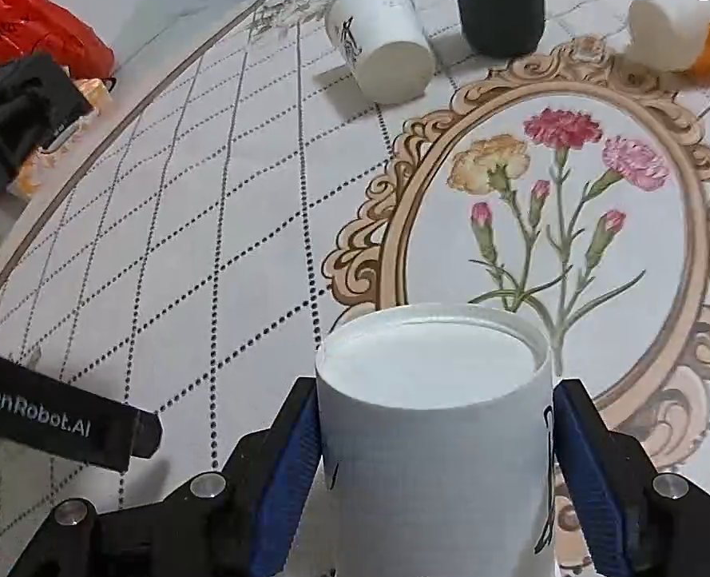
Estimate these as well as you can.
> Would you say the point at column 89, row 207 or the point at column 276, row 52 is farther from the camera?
the point at column 276, row 52
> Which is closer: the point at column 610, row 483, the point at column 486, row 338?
the point at column 610, row 483
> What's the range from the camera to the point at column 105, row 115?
46.5cm
